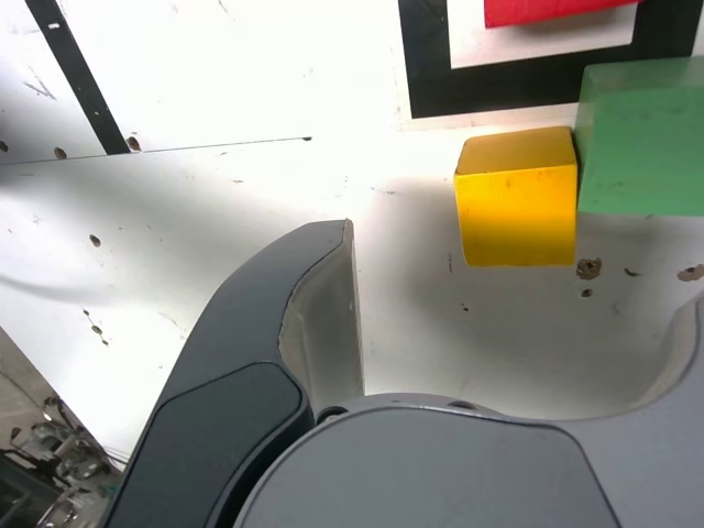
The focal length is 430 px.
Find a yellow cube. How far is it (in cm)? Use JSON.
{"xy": [518, 199], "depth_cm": 15.1}
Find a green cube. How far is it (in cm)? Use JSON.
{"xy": [645, 136], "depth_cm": 12.8}
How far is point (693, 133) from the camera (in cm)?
12.3
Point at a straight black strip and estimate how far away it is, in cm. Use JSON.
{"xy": [77, 77], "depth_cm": 23.3}
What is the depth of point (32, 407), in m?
2.407
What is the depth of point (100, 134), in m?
0.251
